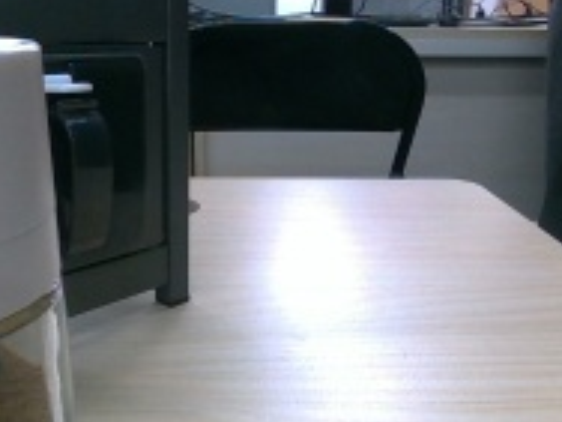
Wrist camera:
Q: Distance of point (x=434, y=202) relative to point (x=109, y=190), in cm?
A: 32.3 centimeters.
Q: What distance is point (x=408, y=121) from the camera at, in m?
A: 1.041 meters.
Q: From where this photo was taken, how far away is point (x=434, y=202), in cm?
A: 48.0 centimeters.
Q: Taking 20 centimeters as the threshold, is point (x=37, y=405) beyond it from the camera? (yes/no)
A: No.
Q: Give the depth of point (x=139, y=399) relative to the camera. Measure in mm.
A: 216 millimeters.
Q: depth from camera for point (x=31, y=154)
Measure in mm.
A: 114 millimeters.
